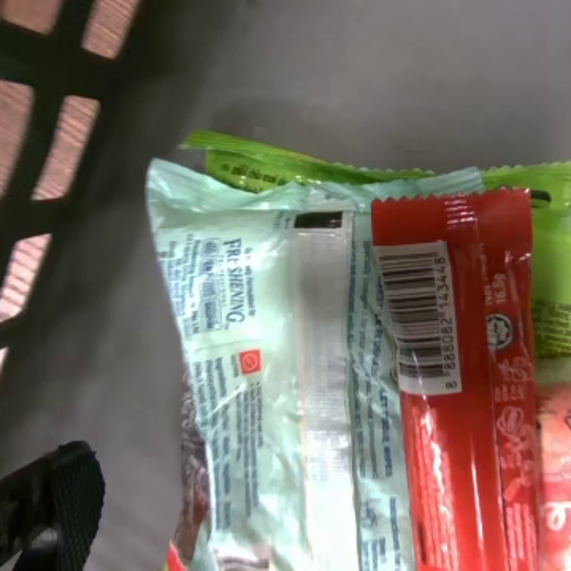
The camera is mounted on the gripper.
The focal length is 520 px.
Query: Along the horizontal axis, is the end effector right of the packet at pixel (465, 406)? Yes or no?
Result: No
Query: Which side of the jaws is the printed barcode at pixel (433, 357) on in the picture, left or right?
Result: right
